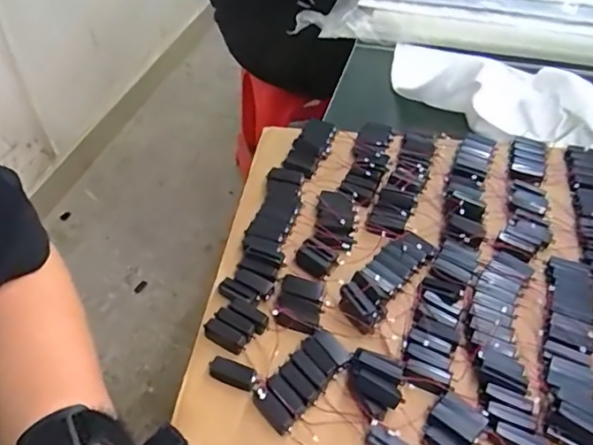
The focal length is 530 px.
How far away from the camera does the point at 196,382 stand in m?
0.324

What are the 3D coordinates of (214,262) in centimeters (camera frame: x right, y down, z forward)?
(-21.1, 10.2, 136.9)

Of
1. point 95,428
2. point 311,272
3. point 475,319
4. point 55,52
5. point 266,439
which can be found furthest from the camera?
point 55,52

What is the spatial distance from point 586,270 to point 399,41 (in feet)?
1.278

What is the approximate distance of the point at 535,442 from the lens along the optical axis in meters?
0.288

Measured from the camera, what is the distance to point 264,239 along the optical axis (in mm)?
396

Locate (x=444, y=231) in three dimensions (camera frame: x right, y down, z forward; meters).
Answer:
(0.113, 0.007, 0.407)

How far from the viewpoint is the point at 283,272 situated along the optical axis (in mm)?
379

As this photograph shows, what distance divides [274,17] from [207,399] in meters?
0.868

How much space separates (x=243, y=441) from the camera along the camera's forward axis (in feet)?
0.988

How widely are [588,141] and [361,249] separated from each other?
0.820 ft

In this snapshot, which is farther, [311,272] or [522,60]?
[522,60]

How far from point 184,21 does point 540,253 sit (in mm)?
1572

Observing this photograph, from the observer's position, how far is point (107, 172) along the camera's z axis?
153.2 cm

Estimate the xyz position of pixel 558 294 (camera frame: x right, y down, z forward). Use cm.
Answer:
(17.7, 4.8, 35.8)

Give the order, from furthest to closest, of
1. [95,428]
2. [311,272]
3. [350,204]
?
1. [350,204]
2. [311,272]
3. [95,428]

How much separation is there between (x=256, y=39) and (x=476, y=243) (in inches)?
32.28

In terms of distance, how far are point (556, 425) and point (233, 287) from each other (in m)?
0.213

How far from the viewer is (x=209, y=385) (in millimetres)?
324

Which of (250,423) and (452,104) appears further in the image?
(452,104)

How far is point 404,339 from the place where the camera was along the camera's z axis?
13.22 inches

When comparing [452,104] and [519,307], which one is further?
[452,104]

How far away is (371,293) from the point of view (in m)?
0.348
